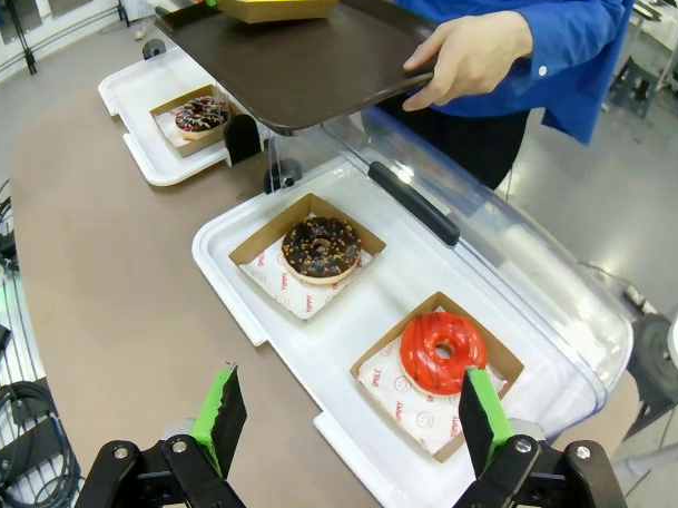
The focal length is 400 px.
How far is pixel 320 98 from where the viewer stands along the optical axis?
35.5 centimetres

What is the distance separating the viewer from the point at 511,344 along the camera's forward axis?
437 millimetres

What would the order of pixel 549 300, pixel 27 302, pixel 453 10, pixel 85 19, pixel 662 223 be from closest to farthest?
pixel 549 300
pixel 27 302
pixel 453 10
pixel 662 223
pixel 85 19

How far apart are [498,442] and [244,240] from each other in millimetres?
448

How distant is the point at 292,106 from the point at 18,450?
0.65m

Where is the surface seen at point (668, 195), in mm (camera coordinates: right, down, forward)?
(2133, -402, 1960)

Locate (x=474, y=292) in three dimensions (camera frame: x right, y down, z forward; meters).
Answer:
(0.168, 0.047, 0.477)

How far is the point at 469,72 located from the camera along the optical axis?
342 mm

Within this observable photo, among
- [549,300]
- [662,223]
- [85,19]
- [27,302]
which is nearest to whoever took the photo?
[549,300]

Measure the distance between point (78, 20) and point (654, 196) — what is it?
4.42 metres

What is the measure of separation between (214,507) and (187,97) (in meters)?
0.73

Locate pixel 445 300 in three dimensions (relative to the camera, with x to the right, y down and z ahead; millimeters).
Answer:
(120, 51, 437)

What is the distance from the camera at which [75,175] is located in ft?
1.95

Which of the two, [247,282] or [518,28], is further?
[247,282]

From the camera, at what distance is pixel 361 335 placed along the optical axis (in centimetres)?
44.1

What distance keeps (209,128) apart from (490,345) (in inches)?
20.56

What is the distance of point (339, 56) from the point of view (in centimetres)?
40.7

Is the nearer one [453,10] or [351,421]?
[351,421]

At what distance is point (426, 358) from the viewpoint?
0.39m

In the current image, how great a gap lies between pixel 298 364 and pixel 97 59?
2921mm

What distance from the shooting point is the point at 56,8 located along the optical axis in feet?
7.22

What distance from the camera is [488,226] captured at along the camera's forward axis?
29.9 centimetres

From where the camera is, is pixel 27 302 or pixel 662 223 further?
pixel 662 223
